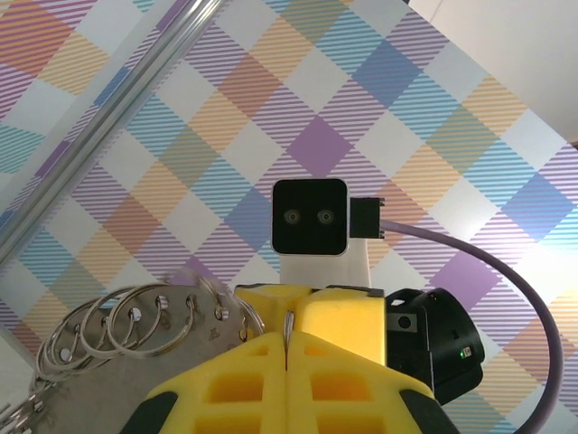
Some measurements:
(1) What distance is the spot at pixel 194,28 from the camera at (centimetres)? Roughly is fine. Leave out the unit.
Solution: 65
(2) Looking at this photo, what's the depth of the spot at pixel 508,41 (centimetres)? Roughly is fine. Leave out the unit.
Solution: 189
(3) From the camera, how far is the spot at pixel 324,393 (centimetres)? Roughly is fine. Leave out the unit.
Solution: 7
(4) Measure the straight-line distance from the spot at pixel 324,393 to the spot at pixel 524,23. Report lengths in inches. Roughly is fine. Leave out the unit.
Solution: 97
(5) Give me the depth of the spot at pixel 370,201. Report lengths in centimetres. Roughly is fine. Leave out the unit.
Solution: 20
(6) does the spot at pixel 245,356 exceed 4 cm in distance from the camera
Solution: Yes
